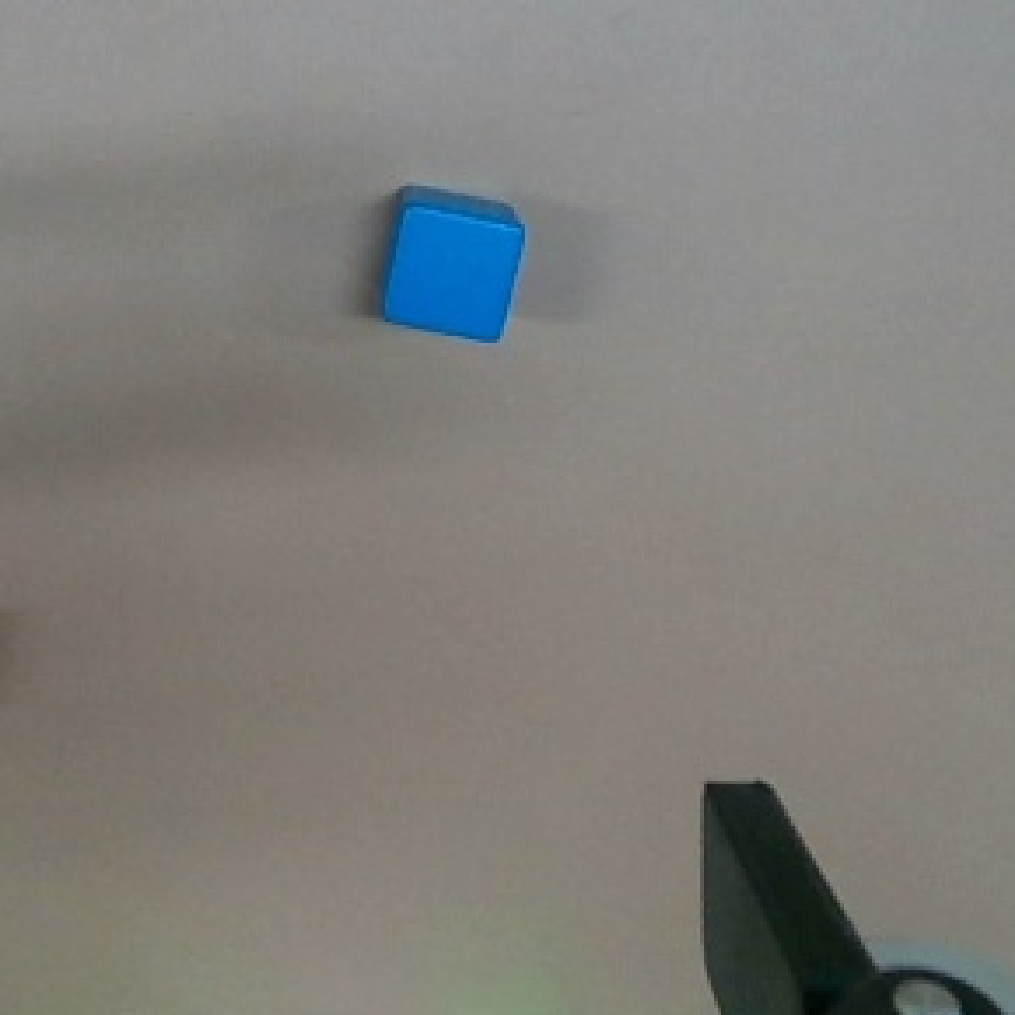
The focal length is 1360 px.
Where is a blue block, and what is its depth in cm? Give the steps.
Location: (460, 246)
Endpoints: (438, 329), (466, 196)
Apparent size = √((466 − 438)² + (329 − 196)²) = 136 px
Actual size ≈ 5.5 cm
Distance = focal length × actual size / apparent size = 1360 × 5.5 / 136 = 55.0 cm
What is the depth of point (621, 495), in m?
0.618
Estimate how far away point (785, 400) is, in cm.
60.8
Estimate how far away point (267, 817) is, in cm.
65.7
